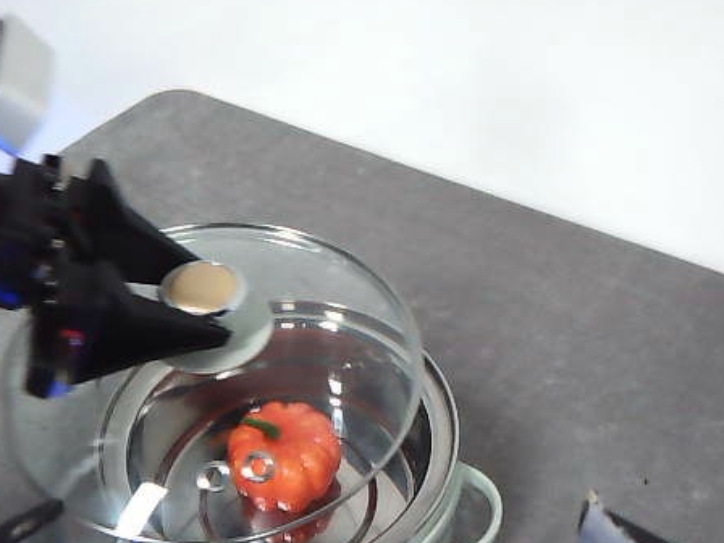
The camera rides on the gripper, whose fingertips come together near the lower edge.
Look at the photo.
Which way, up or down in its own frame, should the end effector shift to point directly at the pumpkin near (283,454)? Down.
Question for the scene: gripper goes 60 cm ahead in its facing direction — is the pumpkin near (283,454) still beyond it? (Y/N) N.
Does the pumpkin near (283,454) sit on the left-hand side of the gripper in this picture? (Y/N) Y.
